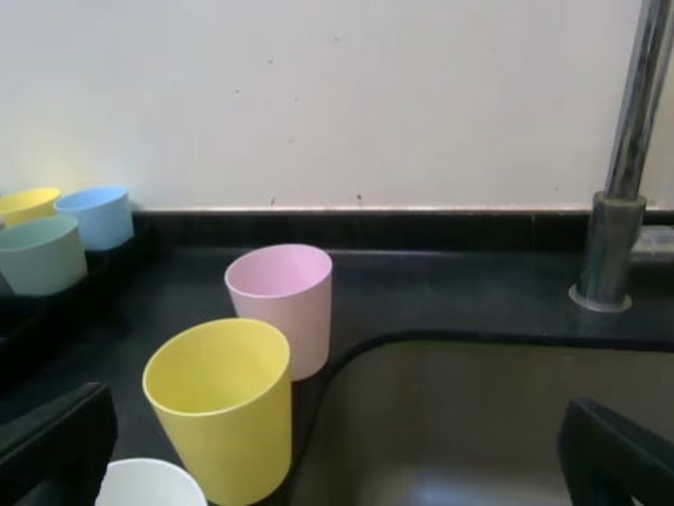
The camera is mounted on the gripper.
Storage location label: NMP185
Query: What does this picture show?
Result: Several pastel-coloured cups stand on a black counter beside a sink, with dark gripper fingers at the lower edges of the view.
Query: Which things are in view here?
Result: Cups, a counter, a sink, a metal pipe, a wall and gripper fingers
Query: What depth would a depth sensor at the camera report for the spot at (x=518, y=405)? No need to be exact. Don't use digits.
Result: Twelve inches
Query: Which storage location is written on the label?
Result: NMP185
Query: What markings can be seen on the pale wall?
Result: The wall has a few small dark specks scattered on it.
